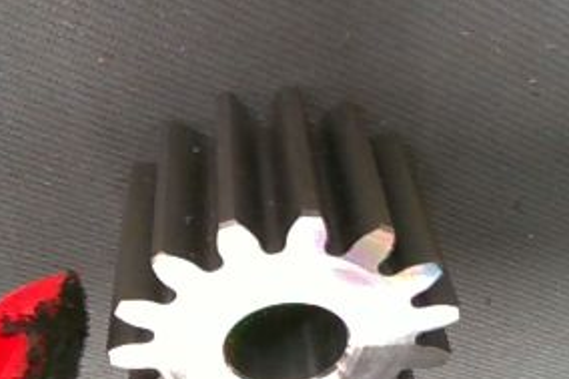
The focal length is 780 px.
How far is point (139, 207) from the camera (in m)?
0.096
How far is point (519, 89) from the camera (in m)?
0.104
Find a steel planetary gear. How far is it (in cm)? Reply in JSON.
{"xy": [285, 295], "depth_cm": 8.3}
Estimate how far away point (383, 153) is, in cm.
10.3
